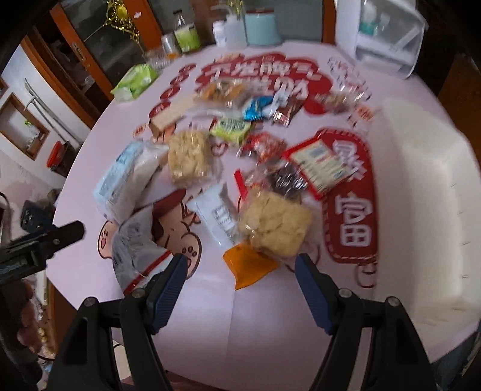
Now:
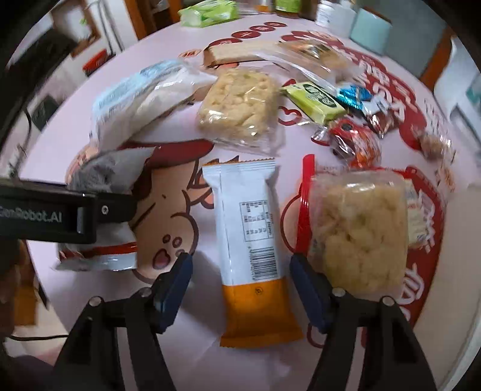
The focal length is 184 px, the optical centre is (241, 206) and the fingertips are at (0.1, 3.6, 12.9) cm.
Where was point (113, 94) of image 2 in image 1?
[106, 183]
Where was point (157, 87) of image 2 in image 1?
[136, 168]
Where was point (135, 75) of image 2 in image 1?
[114, 164]
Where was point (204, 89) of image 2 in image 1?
[164, 157]
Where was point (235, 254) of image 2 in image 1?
[220, 237]
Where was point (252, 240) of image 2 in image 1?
[224, 226]
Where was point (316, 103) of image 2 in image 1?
[230, 133]
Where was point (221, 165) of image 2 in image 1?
[195, 198]
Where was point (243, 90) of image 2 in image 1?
[186, 149]
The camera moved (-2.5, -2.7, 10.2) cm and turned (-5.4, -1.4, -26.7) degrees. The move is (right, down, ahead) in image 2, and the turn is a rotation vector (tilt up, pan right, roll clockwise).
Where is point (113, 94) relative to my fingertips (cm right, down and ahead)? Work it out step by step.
In image 1: (106, 183)
Lens distortion: too large to triangulate
Depth ≈ 15.2 cm
Right of the camera ≈ -15.5 cm
Down from the camera ≈ -13.7 cm
Offset = (right, down, depth) - fingertips = (-15.5, -13.7, 15.2) - (0.1, 3.6, 12.9) = (-15.6, -17.3, 2.3) cm
If I closed now, would that point be between the fingertips? no
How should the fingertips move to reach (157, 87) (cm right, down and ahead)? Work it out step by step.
In image 1: (136, 168)
Lens distortion: too large to triangulate
Depth ≈ 15.0 cm
Right of the camera ≈ -8.8 cm
Down from the camera ≈ -12.6 cm
Offset = (right, down, depth) - fingertips = (-8.8, -12.6, 15.0) - (0.1, 3.6, 12.9) = (-8.9, -16.2, 2.1) cm
If I closed now, would that point be between the fingertips? no
